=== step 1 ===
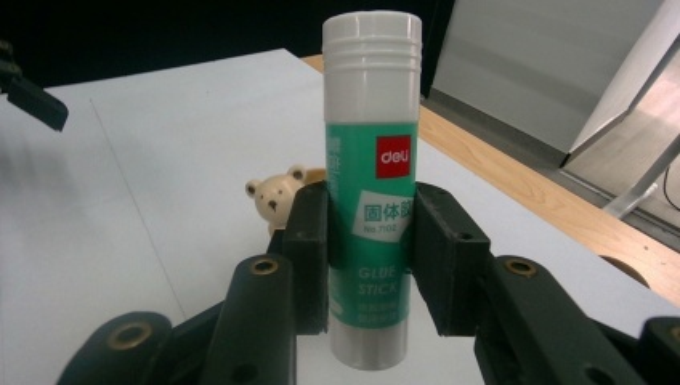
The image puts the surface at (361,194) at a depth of 90 mm.
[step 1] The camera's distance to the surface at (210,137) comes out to 382 mm.
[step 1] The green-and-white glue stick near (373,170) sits 89 mm from the camera.
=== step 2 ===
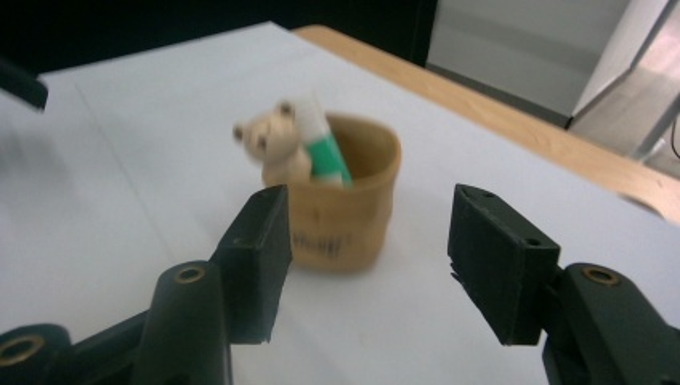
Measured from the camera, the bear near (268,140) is 164 mm away.
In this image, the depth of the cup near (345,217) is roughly 181 mm.
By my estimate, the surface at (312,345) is 188 mm from the camera.
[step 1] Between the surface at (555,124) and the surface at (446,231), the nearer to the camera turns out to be the surface at (446,231).
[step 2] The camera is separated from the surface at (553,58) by 1377 mm.
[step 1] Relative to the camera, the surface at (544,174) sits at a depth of 1456 mm.
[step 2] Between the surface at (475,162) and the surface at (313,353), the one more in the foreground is the surface at (313,353).
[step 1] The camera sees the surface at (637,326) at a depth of 245 mm.
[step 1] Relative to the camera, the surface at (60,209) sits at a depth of 287 mm.
